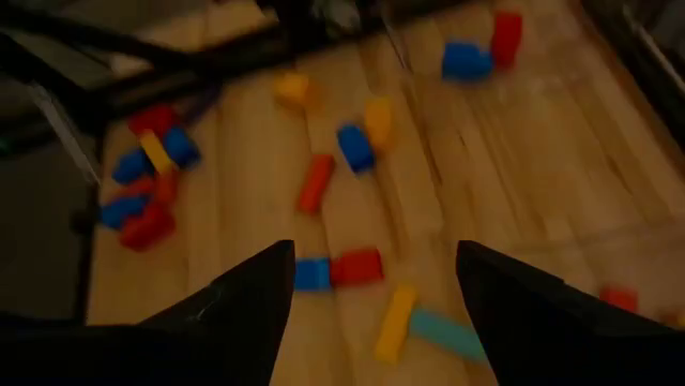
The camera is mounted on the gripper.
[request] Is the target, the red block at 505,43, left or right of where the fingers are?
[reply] For the red block at 505,43, it's right.
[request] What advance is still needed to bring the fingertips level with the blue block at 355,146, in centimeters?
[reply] 30.2 cm more.
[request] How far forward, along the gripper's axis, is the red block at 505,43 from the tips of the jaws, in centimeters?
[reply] I'd say 34.5 cm.
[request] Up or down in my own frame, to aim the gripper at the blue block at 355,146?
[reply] You'd move down.
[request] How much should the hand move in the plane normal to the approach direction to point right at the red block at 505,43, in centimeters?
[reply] Move the gripper 17.7 cm right and 7.9 cm up.
